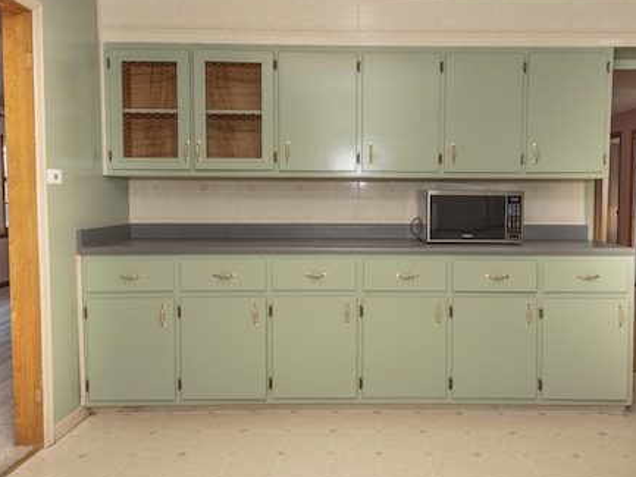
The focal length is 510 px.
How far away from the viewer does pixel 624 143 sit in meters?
5.90

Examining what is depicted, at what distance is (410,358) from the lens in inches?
108

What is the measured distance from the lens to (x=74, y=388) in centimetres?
279

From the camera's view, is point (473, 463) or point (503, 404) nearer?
point (473, 463)

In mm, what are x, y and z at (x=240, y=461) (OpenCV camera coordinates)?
(-345, 1010, 2361)

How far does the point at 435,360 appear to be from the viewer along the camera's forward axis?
107 inches

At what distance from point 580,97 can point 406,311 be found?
1579 millimetres

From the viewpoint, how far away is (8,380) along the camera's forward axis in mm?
3434

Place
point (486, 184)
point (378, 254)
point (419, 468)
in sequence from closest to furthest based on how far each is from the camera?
point (419, 468), point (378, 254), point (486, 184)

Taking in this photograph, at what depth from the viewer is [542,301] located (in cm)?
264

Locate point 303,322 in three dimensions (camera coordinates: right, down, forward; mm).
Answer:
(-72, 450, 2758)

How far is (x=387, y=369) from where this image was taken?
2.75 m

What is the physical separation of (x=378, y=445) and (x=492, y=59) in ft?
7.10

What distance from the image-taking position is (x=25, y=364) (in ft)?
8.40

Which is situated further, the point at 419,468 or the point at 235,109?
the point at 235,109

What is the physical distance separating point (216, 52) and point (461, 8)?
1.44 meters

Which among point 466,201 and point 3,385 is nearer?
point 466,201

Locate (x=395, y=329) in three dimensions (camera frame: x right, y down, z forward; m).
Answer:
(0.43, 0.49, 2.73)

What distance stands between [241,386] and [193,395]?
264 mm

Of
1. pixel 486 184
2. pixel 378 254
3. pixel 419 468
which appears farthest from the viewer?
pixel 486 184

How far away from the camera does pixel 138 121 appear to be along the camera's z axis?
302 centimetres

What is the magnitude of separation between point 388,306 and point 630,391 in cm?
141

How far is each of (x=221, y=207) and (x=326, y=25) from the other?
131cm
